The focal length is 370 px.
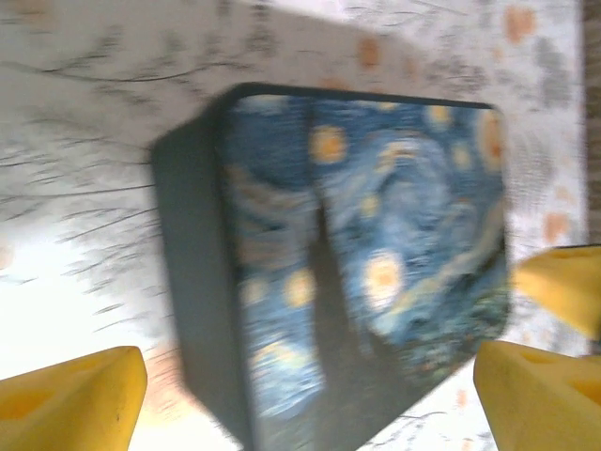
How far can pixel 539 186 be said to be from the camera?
42.4 cm

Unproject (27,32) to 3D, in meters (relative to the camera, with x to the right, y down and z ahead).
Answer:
(-0.100, -0.070, 0.131)

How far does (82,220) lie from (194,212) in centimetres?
5.9

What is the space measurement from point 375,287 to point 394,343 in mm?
26

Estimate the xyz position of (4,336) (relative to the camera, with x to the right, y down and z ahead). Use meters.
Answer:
(-0.106, 0.039, 0.128)

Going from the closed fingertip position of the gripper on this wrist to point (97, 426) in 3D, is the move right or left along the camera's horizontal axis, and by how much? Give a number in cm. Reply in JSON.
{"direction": "left", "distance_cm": 4.4}

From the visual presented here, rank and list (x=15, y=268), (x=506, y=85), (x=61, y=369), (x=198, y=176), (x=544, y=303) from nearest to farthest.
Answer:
1. (x=61, y=369)
2. (x=198, y=176)
3. (x=15, y=268)
4. (x=544, y=303)
5. (x=506, y=85)

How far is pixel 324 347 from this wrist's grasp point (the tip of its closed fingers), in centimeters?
2.8

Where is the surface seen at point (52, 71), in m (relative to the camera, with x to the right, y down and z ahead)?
(-0.094, -0.058, 0.136)

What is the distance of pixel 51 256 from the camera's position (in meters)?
0.136

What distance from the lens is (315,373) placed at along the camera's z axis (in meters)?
0.119

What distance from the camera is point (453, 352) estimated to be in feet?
0.563

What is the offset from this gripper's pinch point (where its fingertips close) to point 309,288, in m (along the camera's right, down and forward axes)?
(0.000, -0.014, 0.023)

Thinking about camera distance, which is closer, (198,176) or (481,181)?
(198,176)

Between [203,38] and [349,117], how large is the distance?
94 mm

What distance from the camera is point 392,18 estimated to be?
0.256m

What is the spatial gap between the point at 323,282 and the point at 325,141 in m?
0.046

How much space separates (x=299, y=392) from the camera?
11.5 centimetres

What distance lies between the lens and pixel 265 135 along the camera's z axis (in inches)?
4.11

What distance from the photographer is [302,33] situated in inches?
8.18

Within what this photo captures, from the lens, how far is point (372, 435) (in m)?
0.137

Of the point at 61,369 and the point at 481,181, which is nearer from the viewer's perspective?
the point at 61,369

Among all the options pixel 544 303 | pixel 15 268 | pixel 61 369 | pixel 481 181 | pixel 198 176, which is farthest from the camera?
pixel 544 303

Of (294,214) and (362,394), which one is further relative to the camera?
(362,394)

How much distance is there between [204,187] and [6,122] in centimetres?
8.3

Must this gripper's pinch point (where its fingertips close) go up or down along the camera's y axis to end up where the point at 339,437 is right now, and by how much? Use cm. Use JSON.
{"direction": "down", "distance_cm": 3.9}

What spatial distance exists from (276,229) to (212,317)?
37mm
